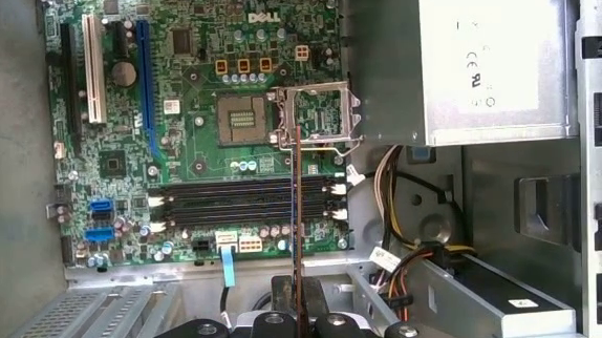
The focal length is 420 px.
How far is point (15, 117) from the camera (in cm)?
29.8
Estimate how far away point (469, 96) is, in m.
0.21
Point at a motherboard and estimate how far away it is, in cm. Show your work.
Pixel: (184, 88)
Edge pixels: (54, 123), (354, 114)
Span in pixels = √((354 - 54)² + (123 - 114)²) = 300 px
True span ≈ 24.6 cm
Depth = focal length × true span / span in pixels = 420 × 24.6 / 300 = 34.4 cm
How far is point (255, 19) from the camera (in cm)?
34.6
